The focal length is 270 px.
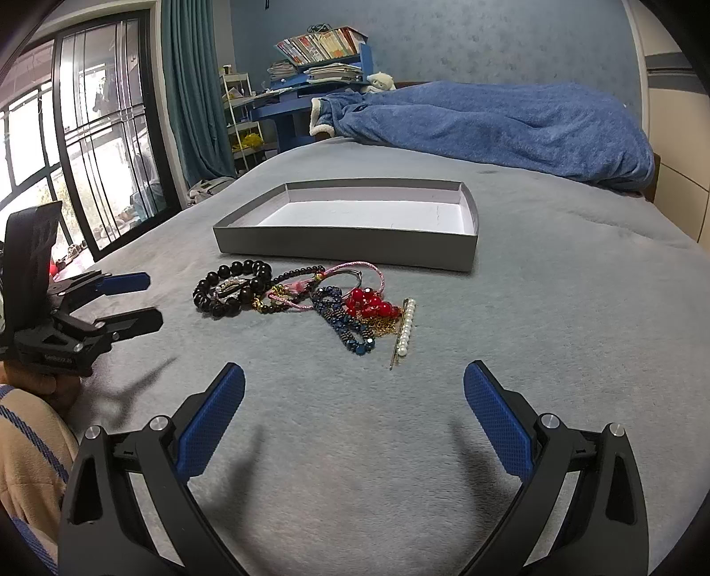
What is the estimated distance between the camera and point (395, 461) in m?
0.113

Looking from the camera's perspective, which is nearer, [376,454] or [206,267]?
[376,454]

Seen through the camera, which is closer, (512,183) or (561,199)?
(561,199)

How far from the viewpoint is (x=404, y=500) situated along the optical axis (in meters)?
0.096

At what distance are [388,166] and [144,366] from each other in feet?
2.143

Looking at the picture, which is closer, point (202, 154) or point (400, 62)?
point (400, 62)

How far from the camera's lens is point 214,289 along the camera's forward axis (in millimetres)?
246

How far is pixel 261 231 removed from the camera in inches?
10.52

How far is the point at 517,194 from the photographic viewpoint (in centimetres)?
42.6

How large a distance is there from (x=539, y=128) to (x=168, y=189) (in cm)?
237.6

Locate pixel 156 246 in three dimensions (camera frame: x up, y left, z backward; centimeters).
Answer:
(7.6, 33.1, -37.3)

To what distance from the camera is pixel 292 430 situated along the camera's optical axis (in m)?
0.132

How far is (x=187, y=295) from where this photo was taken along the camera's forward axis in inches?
9.86

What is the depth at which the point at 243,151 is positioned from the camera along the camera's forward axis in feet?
6.441

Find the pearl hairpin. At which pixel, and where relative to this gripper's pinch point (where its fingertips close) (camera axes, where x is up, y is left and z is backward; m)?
[406, 326], offset (0.012, -0.036, -0.055)

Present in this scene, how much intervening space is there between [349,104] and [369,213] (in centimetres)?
99.1

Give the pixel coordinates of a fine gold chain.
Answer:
(377,324)

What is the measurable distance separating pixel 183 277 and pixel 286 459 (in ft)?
0.848

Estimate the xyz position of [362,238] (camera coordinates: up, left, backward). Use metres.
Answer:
(0.047, -0.010, -0.239)
